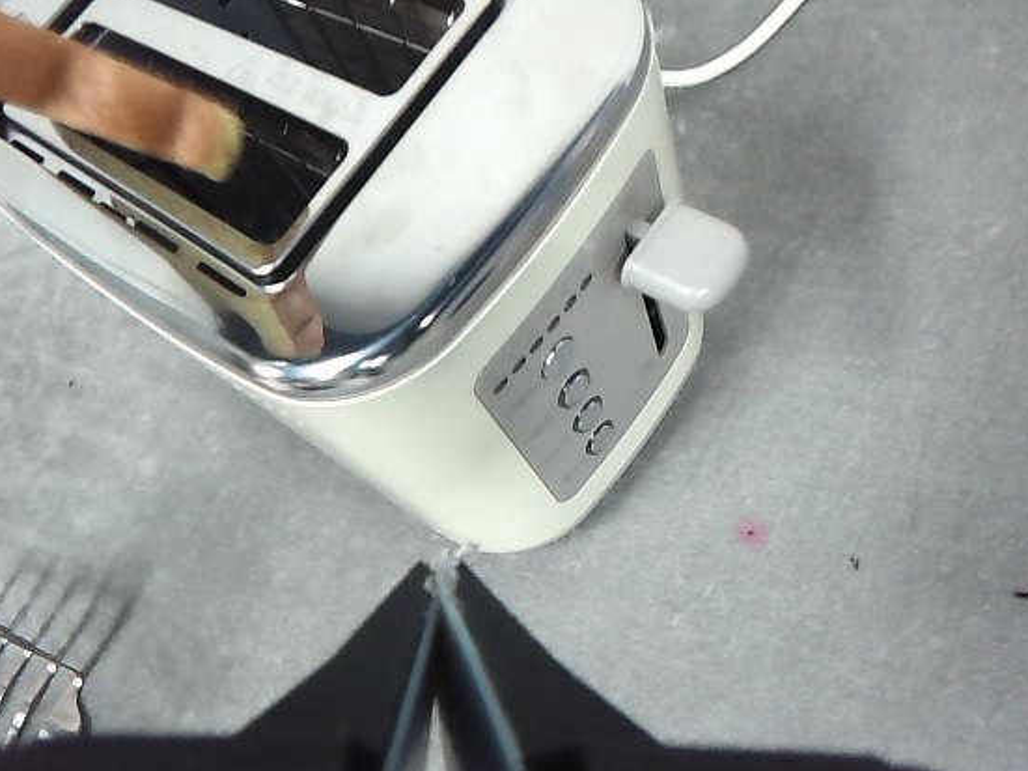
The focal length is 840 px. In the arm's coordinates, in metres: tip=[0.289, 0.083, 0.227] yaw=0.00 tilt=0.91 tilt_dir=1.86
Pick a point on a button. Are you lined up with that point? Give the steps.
Button: at (575, 389)
Going straight down, the gripper lands at: (642, 742)
Error right in the picture: about 0.003 m
Error up in the picture: about 0.090 m
Picture right, in the arm's axes = (cos(yaw), sin(yaw)) = (cos(0.00), sin(0.00)) = (1.000, 0.000)
Picture up, in the arm's axes = (-sin(yaw), cos(yaw)) = (0.000, 1.000)
Move = error right * picture right + error up * picture up = 0.003 * (1.000, 0.000) + 0.090 * (0.000, 1.000) = (0.003, 0.090) m
Target = tip + move = (0.289, 0.083) + (0.003, 0.090) = (0.292, 0.173) m
Distance to move = sqrt(0.003^2 + 0.090^2) = 0.090 m
Lined up (within 0.02 m)? 0.090 >= 0.02, so no
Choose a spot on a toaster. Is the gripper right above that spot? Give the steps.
Toaster: at (450, 267)
Going straight down, the gripper lands at: (642, 742)
Error right in the picture: about -0.013 m
Error up in the picture: about 0.086 m
Picture right, in the arm's axes = (cos(yaw), sin(yaw)) = (cos(0.00), sin(0.00)) = (1.000, 0.000)
Picture up, in the arm's axes = (-sin(yaw), cos(yaw)) = (0.000, 1.000)
Move = error right * picture right + error up * picture up = -0.013 * (1.000, 0.000) + 0.086 * (0.000, 1.000) = (-0.013, 0.086) m
Target = tip + move = (0.289, 0.083) + (-0.013, 0.086) = (0.276, 0.169) m
Distance to move = sqrt((-0.013)^2 + 0.086^2) = 0.087 m
Lined up (within 0.02 m)? 0.087 >= 0.02, so no
